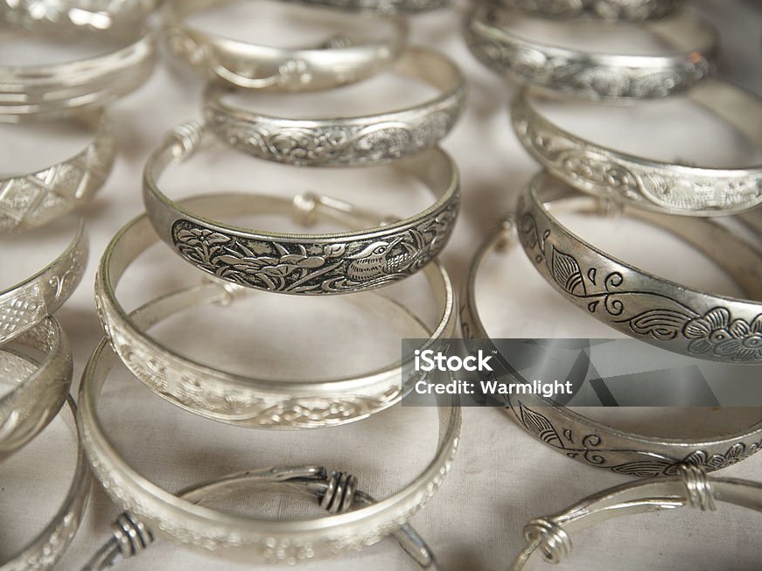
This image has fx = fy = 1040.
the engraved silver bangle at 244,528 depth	18.4 centimeters
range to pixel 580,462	22.3 centimeters
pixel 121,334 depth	20.5 centimeters
